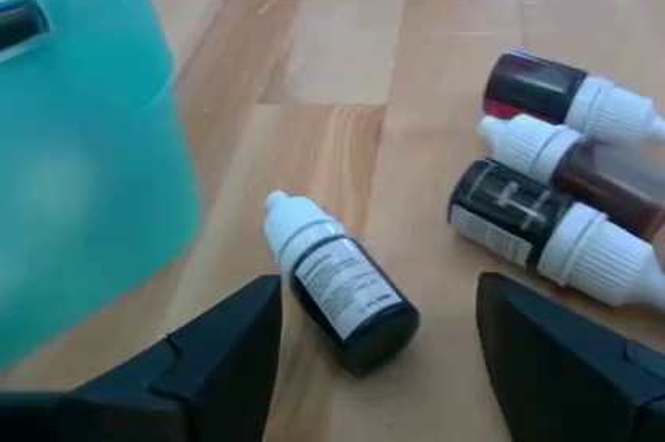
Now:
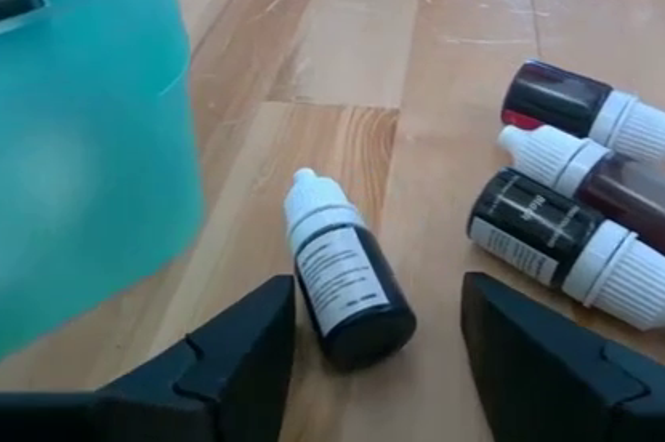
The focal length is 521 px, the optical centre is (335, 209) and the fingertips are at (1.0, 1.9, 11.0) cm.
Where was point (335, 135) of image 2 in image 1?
[325, 133]
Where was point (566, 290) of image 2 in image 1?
[541, 270]
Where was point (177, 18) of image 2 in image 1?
[159, 36]
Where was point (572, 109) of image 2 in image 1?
[549, 97]
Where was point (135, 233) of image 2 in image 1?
[136, 237]
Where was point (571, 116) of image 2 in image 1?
[547, 103]
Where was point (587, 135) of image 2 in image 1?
[563, 121]
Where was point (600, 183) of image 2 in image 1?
[573, 167]
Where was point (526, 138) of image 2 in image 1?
[503, 127]
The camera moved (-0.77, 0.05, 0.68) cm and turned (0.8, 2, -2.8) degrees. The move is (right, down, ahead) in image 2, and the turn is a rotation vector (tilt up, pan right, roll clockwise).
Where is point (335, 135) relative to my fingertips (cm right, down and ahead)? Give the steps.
Match in image 1: (325, 133)
Lens distortion: small
With the camera's turn undone = (325, 133) rotated by (-0.8, -2, 2.8) degrees = (310, 139)
Disparity in x = 310 - 335 = -25 px
Pixels from centre = 310 - 335 = -25 px
Depth = (focal length * move right - pixels from centre * move ahead) / disparity = (521 * (-0.77) - (-25) * 0.68) / (-25) = (-401.17 - (-17)) / (-25) = -384.17 / (-25) = 15.4 cm
Right of the camera = (x - centre x) * depth / focal length = (335 - 335) * 15.4 / 521 = 0.0 cm
Down from the camera = (y - centre y) * depth / focal length = (135 - 209) * 15.4 / 521 = -2.2 cm
Offset = (right, down, depth) - fingertips = (0.0, -2.2, 15.4) - (1.0, 1.9, 11.0) = (-1.0, -4.1, 4.4) cm
Between the fingers? no
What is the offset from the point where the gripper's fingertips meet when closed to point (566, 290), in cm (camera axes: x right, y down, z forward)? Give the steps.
Match in image 1: (541, 270)
Lens distortion: small
With the camera's turn undone = (541, 270) rotated by (-0.8, -2, 2.8) degrees = (517, 286)
Disparity in x = 517 - 566 = -49 px
Pixels from centre = 517 - 335 = 182 px
Depth = (focal length * move right - pixels from centre * move ahead) / disparity = (521 * (-0.77) - 182 * 0.68) / (-49) = (-401.17 - 123.76) / (-49) = -524.93 / (-49) = 10.7 cm
Right of the camera = (x - centre x) * depth / focal length = (566 - 335) * 10.7 / 521 = 4.7 cm
Down from the camera = (y - centre y) * depth / focal length = (290 - 209) * 10.7 / 521 = 1.7 cm
Offset = (right, down, depth) - fingertips = (4.7, 1.7, 10.7) - (1.0, 1.9, 11.0) = (3.7, -0.2, -0.3) cm
Between the fingers? maybe
